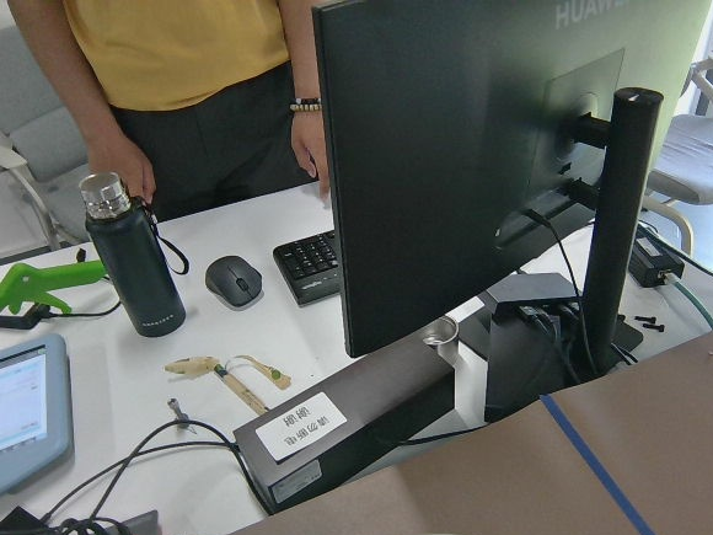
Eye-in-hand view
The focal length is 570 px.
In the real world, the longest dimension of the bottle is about twenty-three centimetres.
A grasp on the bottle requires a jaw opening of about seven centimetres.
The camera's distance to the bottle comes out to sixty-eight centimetres.
